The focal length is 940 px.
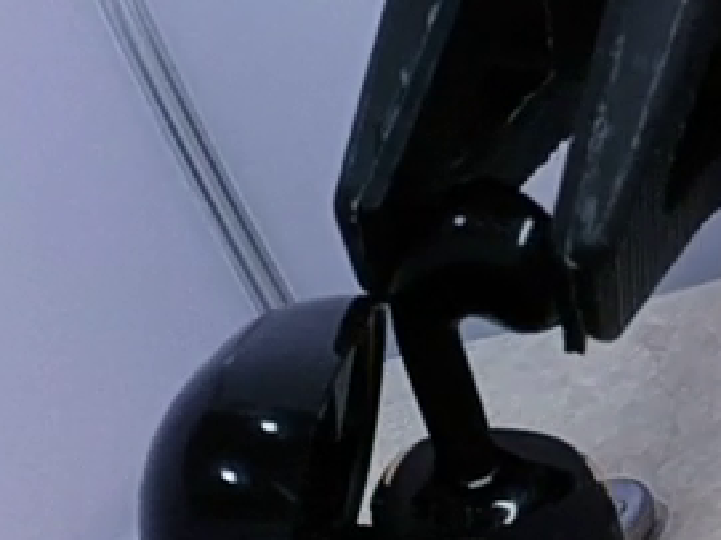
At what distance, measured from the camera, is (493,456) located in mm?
90

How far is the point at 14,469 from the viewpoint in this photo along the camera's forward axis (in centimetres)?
74.5

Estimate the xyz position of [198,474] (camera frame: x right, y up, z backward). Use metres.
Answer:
(-0.014, -0.017, -0.077)

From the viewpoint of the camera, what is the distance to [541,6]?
0.117 metres

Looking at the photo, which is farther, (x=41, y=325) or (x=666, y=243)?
(x=41, y=325)

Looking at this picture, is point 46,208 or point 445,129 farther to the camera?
point 46,208

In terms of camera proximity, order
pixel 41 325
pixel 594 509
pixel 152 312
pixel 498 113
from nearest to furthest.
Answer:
pixel 594 509, pixel 498 113, pixel 41 325, pixel 152 312

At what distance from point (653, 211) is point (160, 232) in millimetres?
884

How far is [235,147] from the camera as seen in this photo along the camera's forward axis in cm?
98.2

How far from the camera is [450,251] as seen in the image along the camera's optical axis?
89 millimetres

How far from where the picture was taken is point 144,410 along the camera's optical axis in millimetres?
874

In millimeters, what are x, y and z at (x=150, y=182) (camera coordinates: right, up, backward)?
(-215, 87, -944)

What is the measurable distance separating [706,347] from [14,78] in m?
0.643

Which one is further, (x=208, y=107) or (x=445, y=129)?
(x=208, y=107)

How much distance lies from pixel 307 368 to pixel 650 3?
48 millimetres

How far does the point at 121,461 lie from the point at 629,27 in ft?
2.672

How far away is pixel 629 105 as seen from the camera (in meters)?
0.085

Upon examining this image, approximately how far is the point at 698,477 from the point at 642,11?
1.548ft

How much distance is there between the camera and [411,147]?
0.093 meters

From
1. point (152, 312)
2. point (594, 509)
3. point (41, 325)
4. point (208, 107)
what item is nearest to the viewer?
point (594, 509)

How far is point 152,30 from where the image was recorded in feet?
3.126

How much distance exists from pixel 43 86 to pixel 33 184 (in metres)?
0.101

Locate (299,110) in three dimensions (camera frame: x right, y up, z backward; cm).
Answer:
(-6.2, 15.7, -92.1)
